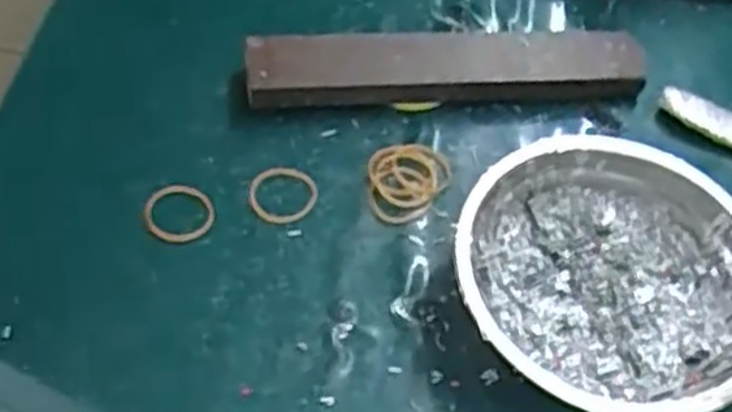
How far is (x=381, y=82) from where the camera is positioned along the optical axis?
17.40 inches

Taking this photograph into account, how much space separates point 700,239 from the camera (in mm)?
399

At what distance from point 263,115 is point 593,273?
0.169 meters

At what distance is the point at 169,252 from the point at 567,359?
17.4 cm

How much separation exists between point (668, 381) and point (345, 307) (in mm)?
133

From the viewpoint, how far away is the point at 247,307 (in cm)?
39.1

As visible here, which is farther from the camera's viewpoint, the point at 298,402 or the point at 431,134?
the point at 431,134

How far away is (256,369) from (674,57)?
0.894ft

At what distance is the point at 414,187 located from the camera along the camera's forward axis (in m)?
0.429

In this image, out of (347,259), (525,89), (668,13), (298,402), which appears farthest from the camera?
(668,13)

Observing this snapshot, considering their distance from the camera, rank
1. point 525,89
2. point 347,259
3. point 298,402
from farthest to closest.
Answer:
point 525,89 > point 347,259 > point 298,402

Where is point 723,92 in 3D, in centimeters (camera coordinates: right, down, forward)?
(18.2, -5.8, 47.0)

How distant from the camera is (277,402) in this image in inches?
14.44

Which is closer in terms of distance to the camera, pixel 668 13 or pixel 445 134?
pixel 445 134

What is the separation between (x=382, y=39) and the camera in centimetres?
45.5

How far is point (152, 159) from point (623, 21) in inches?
10.17

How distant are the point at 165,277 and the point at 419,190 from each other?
4.74 inches

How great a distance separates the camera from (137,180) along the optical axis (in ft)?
1.367

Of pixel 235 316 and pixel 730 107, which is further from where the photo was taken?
pixel 730 107

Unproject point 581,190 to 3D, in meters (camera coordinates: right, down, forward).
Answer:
(0.096, -0.007, 0.413)

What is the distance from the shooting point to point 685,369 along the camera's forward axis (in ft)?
1.206

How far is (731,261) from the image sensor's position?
0.390 m

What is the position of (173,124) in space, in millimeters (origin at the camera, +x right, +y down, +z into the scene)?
(-90, -39, 435)
